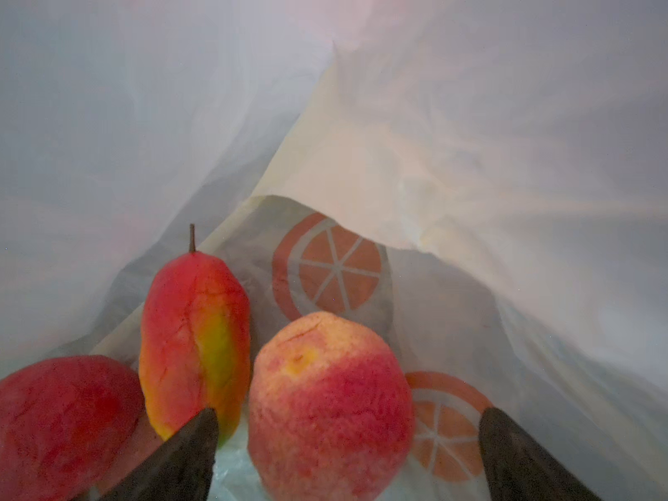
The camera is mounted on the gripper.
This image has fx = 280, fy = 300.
**Question:** If someone looked at this image through the back of the sheet, on which side of the rounded red-yellow fruit at 328,404 would they see the dark red fruit at 46,429, right or left?
**Answer:** Right.

**Question:** After a 180-degree roll of the camera about its lens axis, is the rounded red-yellow fruit at 328,404 pictured to the right or left of the dark red fruit at 46,429?
**Answer:** Left.

